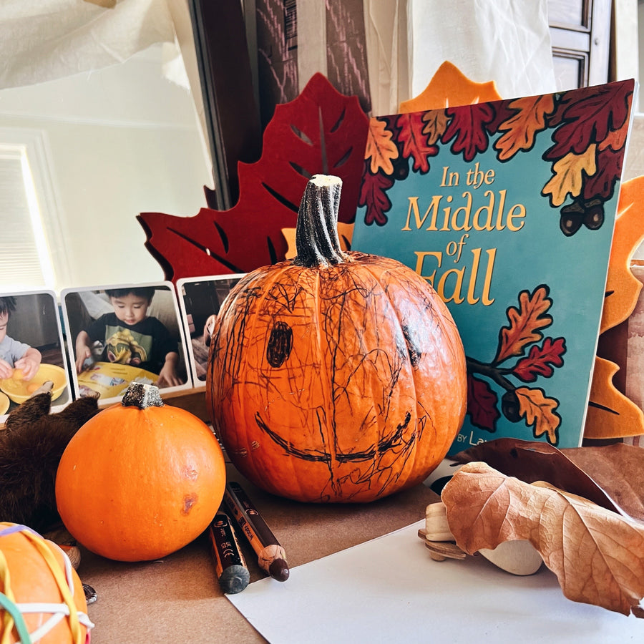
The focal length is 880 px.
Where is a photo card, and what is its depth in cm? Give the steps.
Location: (125, 339)
Edges: (65, 322), (185, 356)
Size in the image = √((185 − 65)² + (356 − 322)²) = 125 px
Real size ≈ 8.9 cm
Distance from the camera = focal length × real size ÷ size in the image = 880 × 8.9 ÷ 125 = 62.7 cm
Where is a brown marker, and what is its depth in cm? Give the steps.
Location: (257, 532)
Edges: (227, 483), (285, 580)
Size in the image = √((285 − 227)² + (580 − 483)²) = 113 px
Real size ≈ 6.5 cm
Distance from the camera = focal length × real size ÷ size in the image = 880 × 6.5 ÷ 113 = 50.6 cm
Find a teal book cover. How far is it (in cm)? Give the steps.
Location: (506, 243)
Edges: (486, 103), (537, 438)
Size in the image = √((537 − 486)² + (438 − 103)²) = 339 px
Real size ≈ 22.7 cm
Distance from the camera = focal length × real size ÷ size in the image = 880 × 22.7 ÷ 339 = 58.9 cm
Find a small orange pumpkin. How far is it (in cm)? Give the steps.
Location: (335, 370)
Edges: (309, 181), (355, 499)
Size in the image = √((355 − 309)² + (499 − 181)²) = 321 px
Real size ≈ 19.4 cm
Distance from the camera = focal length × real size ÷ size in the image = 880 × 19.4 ÷ 321 = 53.2 cm
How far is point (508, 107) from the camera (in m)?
0.600
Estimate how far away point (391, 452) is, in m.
0.529
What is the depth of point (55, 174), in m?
0.713
